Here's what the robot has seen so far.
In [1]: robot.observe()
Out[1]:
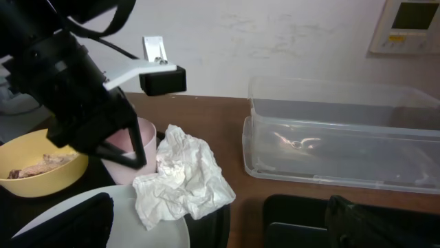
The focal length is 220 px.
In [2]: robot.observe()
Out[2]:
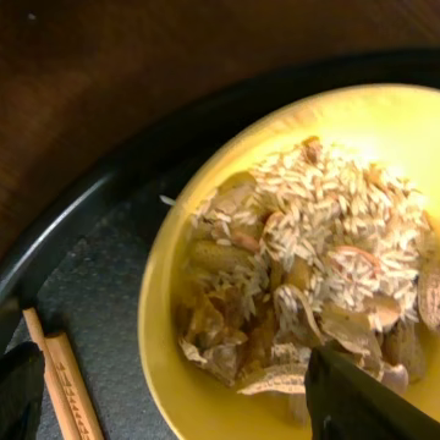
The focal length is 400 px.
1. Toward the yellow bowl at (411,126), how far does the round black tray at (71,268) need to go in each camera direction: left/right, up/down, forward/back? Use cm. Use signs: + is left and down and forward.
(-10.6, -4.5, -3.2)
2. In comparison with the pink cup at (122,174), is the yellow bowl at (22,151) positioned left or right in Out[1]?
left
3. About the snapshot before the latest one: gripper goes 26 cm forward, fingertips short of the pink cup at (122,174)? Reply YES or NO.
NO
